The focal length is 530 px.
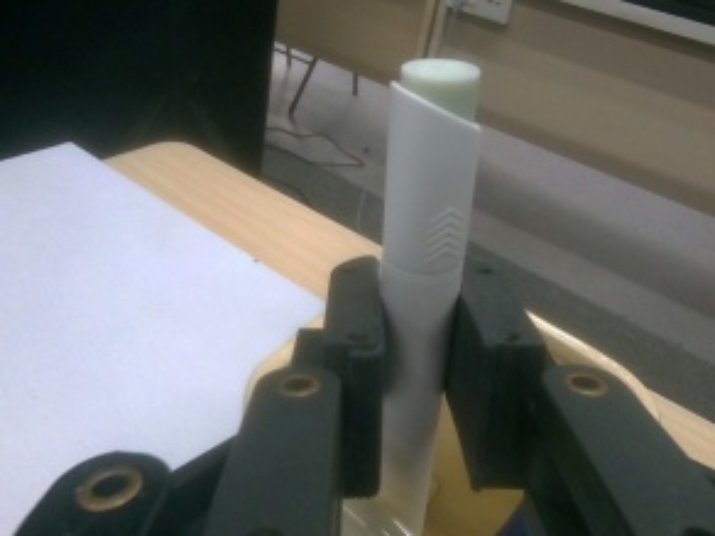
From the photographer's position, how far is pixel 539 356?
0.242 ft

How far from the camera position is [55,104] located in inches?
42.12

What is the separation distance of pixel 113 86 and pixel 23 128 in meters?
0.22

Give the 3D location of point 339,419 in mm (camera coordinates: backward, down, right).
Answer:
(-64, 18, -2)

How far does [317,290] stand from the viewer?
34.5cm

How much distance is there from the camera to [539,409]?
0.07m

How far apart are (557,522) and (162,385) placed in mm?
217

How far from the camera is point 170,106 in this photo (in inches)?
51.49

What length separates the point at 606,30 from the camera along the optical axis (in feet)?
4.04

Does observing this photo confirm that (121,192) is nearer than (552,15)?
Yes

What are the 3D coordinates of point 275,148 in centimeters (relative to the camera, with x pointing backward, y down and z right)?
(-191.9, -43.3, -29.5)

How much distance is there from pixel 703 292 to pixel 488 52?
1.01 metres

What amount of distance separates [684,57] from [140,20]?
1201 mm

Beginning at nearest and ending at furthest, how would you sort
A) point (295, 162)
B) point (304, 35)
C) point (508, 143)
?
point (304, 35) → point (295, 162) → point (508, 143)

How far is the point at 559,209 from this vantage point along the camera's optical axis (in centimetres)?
191.1

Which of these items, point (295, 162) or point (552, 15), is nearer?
point (552, 15)

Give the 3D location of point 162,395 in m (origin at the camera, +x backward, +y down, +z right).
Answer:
(-0.246, 0.059, -0.090)

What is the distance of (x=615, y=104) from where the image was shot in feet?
4.26

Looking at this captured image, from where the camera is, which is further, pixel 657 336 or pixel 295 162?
pixel 295 162

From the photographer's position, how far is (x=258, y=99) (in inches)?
46.69

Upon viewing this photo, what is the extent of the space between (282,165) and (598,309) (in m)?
1.10

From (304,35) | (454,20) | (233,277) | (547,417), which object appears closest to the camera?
(547,417)

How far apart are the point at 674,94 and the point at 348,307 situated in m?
1.41
